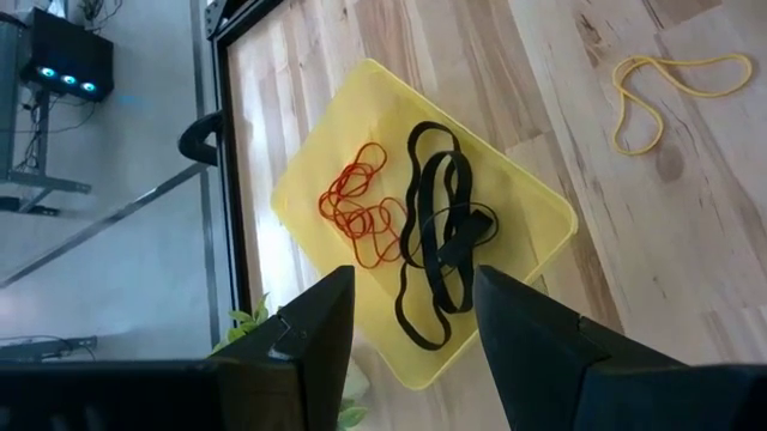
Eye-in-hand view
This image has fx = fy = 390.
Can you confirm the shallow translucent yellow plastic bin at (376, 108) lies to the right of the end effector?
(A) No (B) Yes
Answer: (A) No
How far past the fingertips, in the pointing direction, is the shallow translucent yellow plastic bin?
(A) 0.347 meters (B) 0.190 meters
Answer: (A) 0.347 meters
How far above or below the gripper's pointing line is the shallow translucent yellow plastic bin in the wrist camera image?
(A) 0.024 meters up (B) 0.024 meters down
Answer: (A) 0.024 meters up
